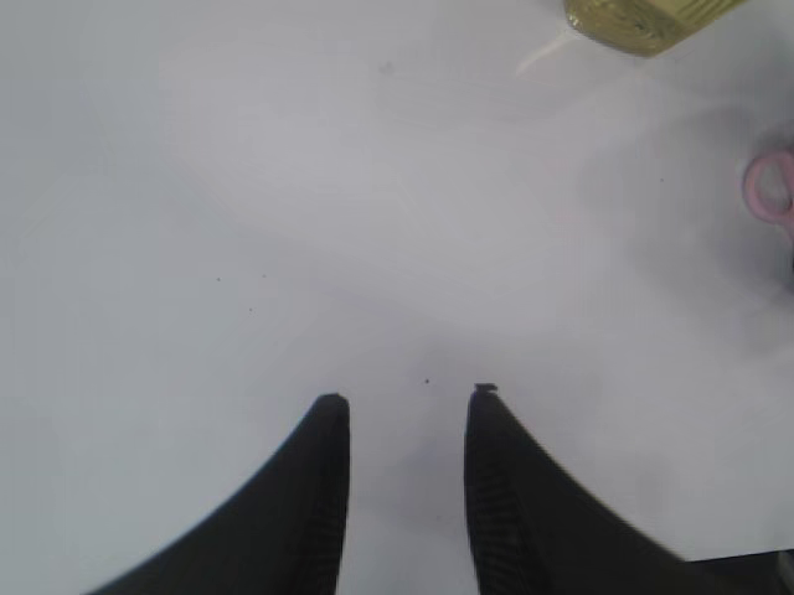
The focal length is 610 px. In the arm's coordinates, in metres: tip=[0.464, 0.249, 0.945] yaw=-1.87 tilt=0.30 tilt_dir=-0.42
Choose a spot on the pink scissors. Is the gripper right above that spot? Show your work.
Pink scissors: at (771, 205)
Where the gripper would land: (390, 315)
Offset right in the image: about 0.186 m
Offset up in the image: about 0.055 m
Image right, in the arm's axes = (cos(yaw), sin(yaw)) = (cos(-1.87), sin(-1.87)) = (-0.295, -0.956)
Image up, in the arm's axes = (-sin(yaw), cos(yaw)) = (0.956, -0.295)
Move = offset right * image right + offset up * image up = 0.186 * (-0.295, -0.956) + 0.055 * (0.956, -0.295) = (-0.002, -0.194) m
New position = tip + move = (0.464, 0.249) + (-0.002, -0.194) = (0.462, 0.055) m
Distance to move = sqrt((-0.002)^2 + (-0.194)^2) = 0.194 m
Lined up (within 0.02 m)? 0.194 >= 0.02, so no
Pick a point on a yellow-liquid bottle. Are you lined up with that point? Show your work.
Yellow-liquid bottle: at (643, 27)
Where the gripper would land: (390, 315)
Offset right in the image: about 0.112 m
Offset up in the image: about 0.133 m
Image right, in the arm's axes = (cos(yaw), sin(yaw)) = (cos(-1.87), sin(-1.87)) = (-0.295, -0.956)
Image up, in the arm's axes = (-sin(yaw), cos(yaw)) = (0.956, -0.295)
Move = offset right * image right + offset up * image up = 0.112 * (-0.295, -0.956) + 0.133 * (0.956, -0.295) = (0.094, -0.146) m
New position = tip + move = (0.464, 0.249) + (0.094, -0.146) = (0.558, 0.103) m
Distance to move = sqrt(0.094^2 + (-0.146)^2) = 0.174 m
Lined up (within 0.02 m)? 0.174 >= 0.02, so no
